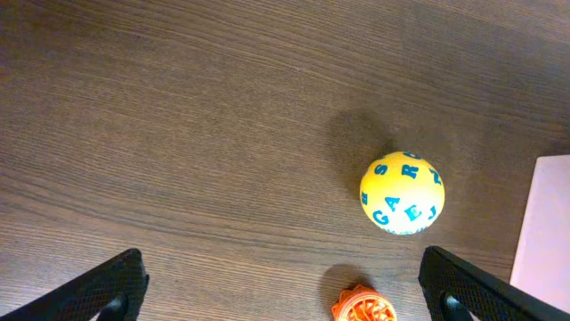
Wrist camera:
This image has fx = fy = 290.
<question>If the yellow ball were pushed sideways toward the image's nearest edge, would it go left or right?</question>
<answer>Right</answer>
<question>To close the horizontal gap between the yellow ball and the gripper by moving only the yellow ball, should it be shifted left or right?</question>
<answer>Left</answer>
